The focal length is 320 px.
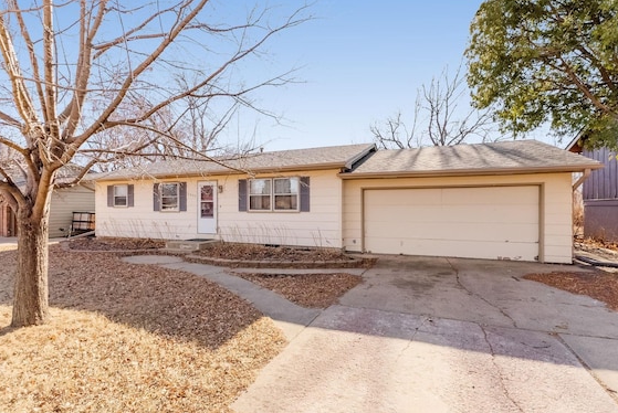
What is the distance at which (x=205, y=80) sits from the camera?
3.71 meters

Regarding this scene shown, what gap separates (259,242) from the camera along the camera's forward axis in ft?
34.4

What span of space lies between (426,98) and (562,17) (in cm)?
1379

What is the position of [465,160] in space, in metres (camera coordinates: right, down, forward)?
(4.40, -1.28, 8.70)

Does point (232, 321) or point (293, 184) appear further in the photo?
point (293, 184)

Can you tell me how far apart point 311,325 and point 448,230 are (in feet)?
20.3

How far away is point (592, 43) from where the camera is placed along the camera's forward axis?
5.98m

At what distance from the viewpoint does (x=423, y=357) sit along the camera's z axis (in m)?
3.30

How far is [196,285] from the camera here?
19.8 ft

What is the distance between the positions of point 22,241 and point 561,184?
412 inches

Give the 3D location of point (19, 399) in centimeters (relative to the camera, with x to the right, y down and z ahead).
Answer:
(-227, 152, 263)

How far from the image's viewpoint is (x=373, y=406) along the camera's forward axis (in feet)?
8.25

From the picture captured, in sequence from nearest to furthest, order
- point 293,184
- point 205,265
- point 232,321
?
point 232,321, point 205,265, point 293,184

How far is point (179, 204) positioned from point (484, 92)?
1040 centimetres

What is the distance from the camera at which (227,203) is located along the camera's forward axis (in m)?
11.1

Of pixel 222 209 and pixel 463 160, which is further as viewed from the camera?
pixel 222 209

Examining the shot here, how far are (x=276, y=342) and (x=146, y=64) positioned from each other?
337 cm

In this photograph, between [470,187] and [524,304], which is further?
[470,187]

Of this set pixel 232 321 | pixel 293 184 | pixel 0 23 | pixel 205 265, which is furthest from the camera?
pixel 293 184

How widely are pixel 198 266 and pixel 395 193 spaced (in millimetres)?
5817

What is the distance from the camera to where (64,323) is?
4.10m

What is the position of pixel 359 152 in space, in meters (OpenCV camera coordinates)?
(1.67, -1.73, 10.28)

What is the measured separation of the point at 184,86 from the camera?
398cm
